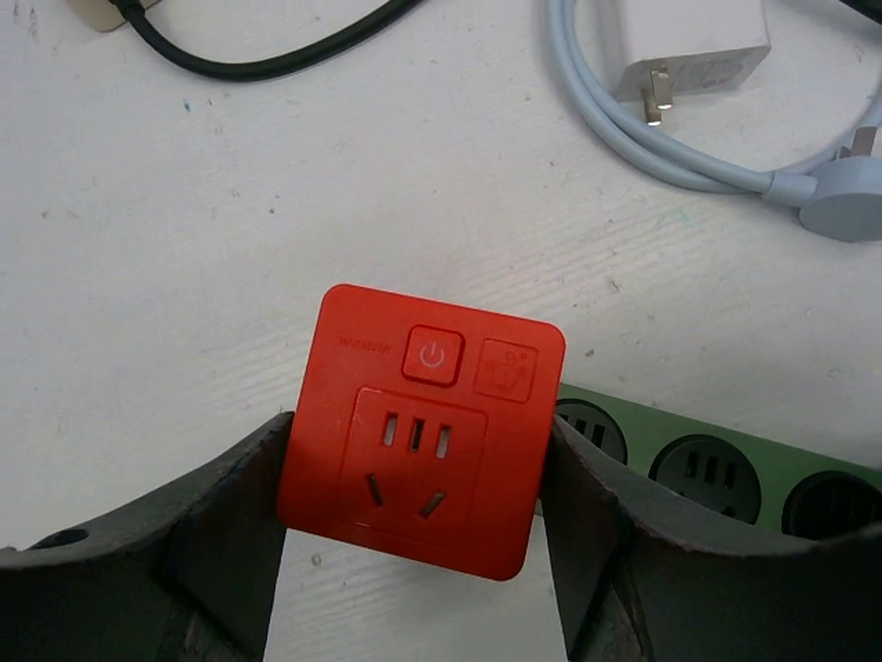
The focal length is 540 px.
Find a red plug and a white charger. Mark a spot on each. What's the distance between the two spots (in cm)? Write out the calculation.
Red plug: at (415, 461), depth ≈ 11.9 cm
White charger: at (669, 48), depth ≈ 19.8 cm
Difference in the image plane ≈ 16.2 cm
Depth difference = 19.8 - 11.9 = 7.9 cm
Distance = √(difference in the image plane² + depth difference²) = √(16.2² + 7.9²) = 18.0 cm
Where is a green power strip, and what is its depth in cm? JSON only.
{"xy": [776, 486], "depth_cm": 17.2}
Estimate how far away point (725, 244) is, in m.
0.215
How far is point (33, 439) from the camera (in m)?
0.220
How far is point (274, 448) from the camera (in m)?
0.122
